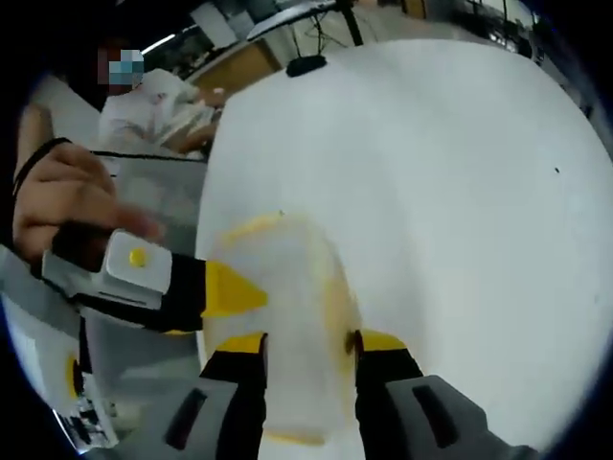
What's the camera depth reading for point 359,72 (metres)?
0.29
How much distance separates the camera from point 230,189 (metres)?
0.29
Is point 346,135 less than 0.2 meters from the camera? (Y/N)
N
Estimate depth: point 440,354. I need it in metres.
0.13
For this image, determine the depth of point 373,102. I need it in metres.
0.25
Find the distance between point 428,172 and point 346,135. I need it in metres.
0.12
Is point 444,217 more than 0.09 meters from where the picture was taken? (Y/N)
Y
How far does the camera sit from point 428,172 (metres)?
0.19
